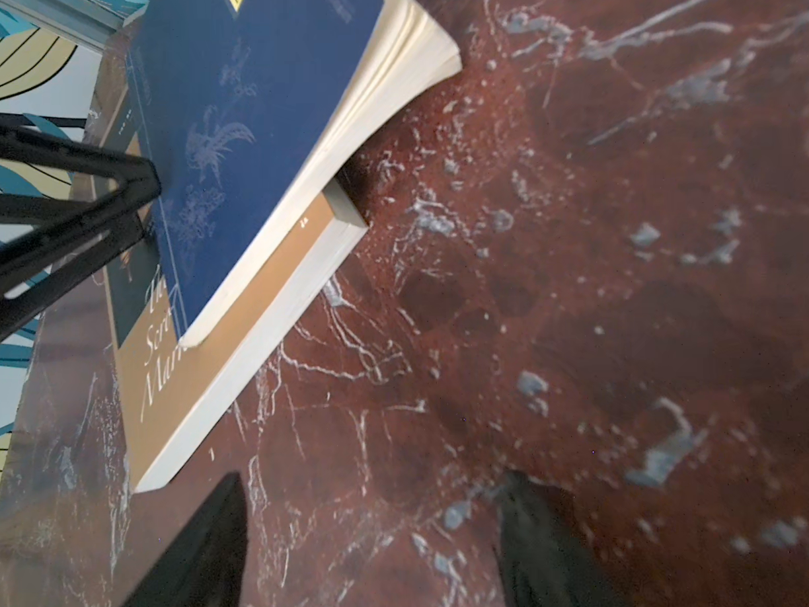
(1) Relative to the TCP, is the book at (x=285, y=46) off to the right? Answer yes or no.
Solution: no
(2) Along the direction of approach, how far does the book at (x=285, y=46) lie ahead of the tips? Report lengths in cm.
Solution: approximately 9 cm
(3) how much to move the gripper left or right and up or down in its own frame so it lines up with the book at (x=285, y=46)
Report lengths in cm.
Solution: left by 3 cm and up by 8 cm
